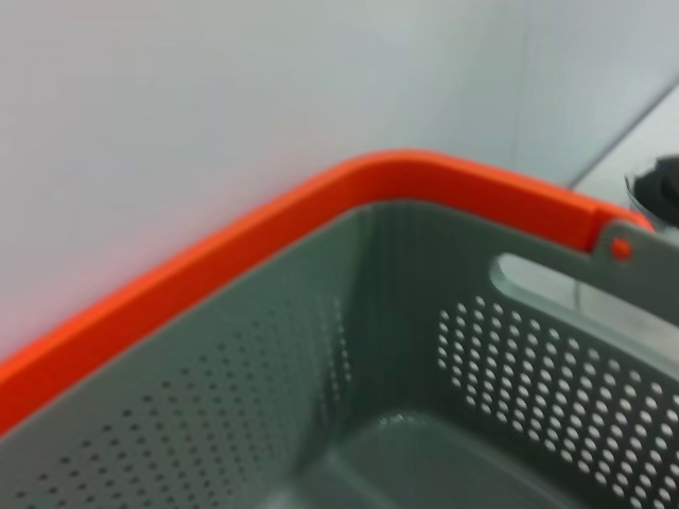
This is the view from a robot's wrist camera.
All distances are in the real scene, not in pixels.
**Report the point-to-point distance between the spot at pixel [290, 199] and the spot at pixel [262, 270].**
1.4 in

**Report the point-to-point distance between the spot at pixel [656, 385] and the spot at pixel [239, 169].**
8.4 in

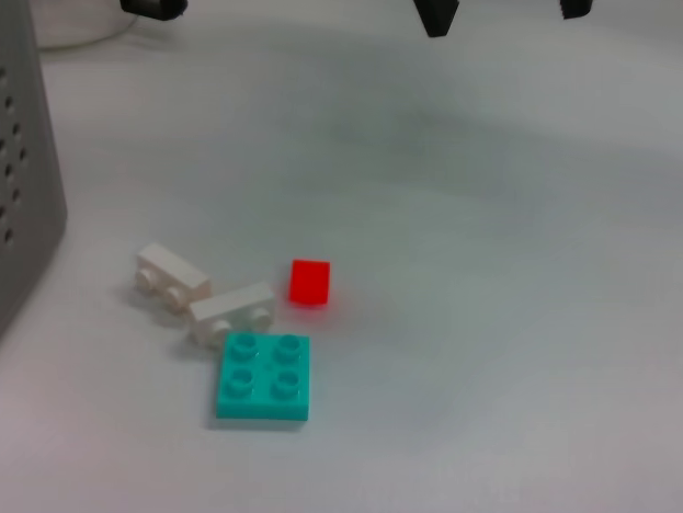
**Report the point-to-point distance between the spot at pixel [389, 163] and the spot at pixel [215, 10].**
8.3 in

**Report the point-to-point distance between the spot at pixel [162, 146] and the spot at pixel [329, 105].**
4.0 in

